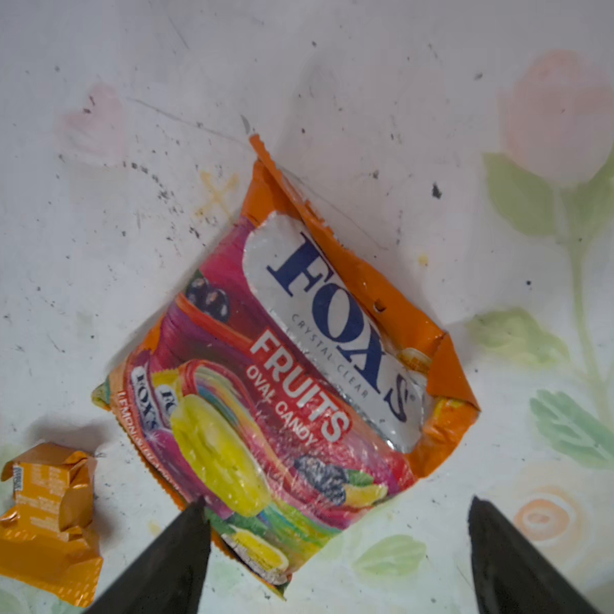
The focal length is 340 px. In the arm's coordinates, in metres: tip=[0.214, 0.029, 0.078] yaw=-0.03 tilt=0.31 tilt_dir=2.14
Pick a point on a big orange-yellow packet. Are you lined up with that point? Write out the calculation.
Big orange-yellow packet: pixel (291, 399)
Going straight down, the gripper lands at: (350, 452)
Error right in the image: about -0.022 m
Error up in the image: about 0.018 m
Image right, in the arm's axes = (cos(yaw), sin(yaw)) = (cos(-0.03), sin(-0.03)) = (1.000, -0.030)
Image up, in the arm's axes = (-sin(yaw), cos(yaw)) = (0.030, 1.000)
Move = error right * image right + error up * image up = -0.022 * (1.000, -0.030) + 0.018 * (0.030, 1.000) = (-0.021, 0.019) m
New position = tip + move = (0.214, 0.029) + (-0.021, 0.019) = (0.193, 0.048) m
Distance to move = sqrt((-0.021)^2 + 0.019^2) = 0.028 m
Lined up (within 0.02 m)? 0.028 >= 0.02, so no
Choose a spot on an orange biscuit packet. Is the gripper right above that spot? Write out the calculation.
Orange biscuit packet: pixel (39, 548)
Going straight down, the gripper lands at: (350, 452)
Error right in the image: about -0.176 m
Error up in the image: about -0.083 m
Image right, in the arm's axes = (cos(yaw), sin(yaw)) = (cos(-0.03), sin(-0.03)) = (1.000, -0.030)
Image up, in the arm's axes = (-sin(yaw), cos(yaw)) = (0.030, 1.000)
Move = error right * image right + error up * image up = -0.176 * (1.000, -0.030) + (-0.083) * (0.030, 1.000) = (-0.178, -0.078) m
New position = tip + move = (0.214, 0.029) + (-0.178, -0.078) = (0.036, -0.049) m
Distance to move = sqrt((-0.178)^2 + (-0.078)^2) = 0.194 m
Lined up (within 0.02 m)? 0.194 >= 0.02, so no
